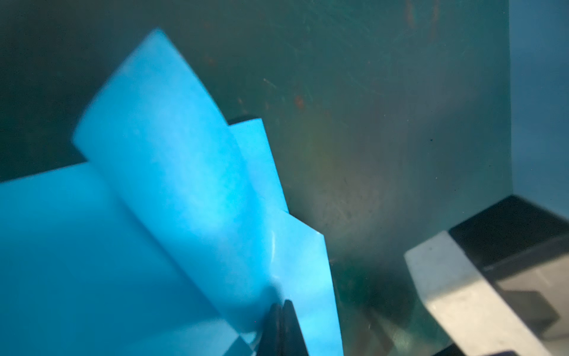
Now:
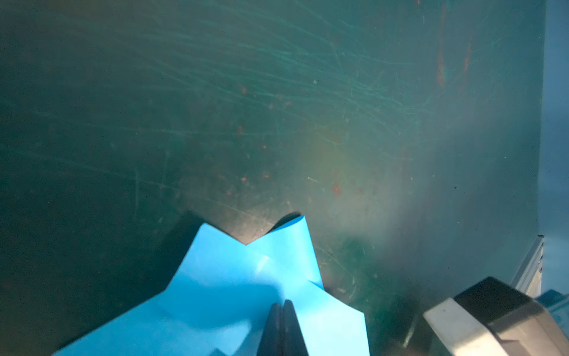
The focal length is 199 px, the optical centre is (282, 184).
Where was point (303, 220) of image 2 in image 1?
[261, 125]
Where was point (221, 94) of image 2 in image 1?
out of view
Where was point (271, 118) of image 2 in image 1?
out of view
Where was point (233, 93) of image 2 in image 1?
out of view
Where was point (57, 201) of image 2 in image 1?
out of view
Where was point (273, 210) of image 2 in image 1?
[221, 104]
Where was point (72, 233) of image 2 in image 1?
out of view
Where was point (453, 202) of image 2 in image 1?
[428, 154]
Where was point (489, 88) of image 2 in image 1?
[459, 46]
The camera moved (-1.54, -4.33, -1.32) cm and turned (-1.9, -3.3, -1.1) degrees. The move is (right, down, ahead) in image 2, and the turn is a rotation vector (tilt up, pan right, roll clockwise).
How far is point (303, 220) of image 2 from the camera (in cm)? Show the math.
Same point in image 1: (261, 125)
Lens distortion: small
With the camera's turn undone = (261, 125) rotated by (1.9, 3.3, 1.1) degrees = (274, 118)
Shift in y = 118 - 220 = -102 px
Pixels from centre = 118 - 184 = -66 px
Depth = (focal length * move down - pixels from centre * move ahead) / shift = (199 * (-4.33) - (-66) * (-1.32)) / (-102) = (-861.67 - 87.12) / (-102) = -948.79 / (-102) = 9.3 cm
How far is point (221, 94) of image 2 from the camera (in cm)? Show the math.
Same point in image 1: out of view, so can't triangulate
Depth by eye: about 7.7 cm
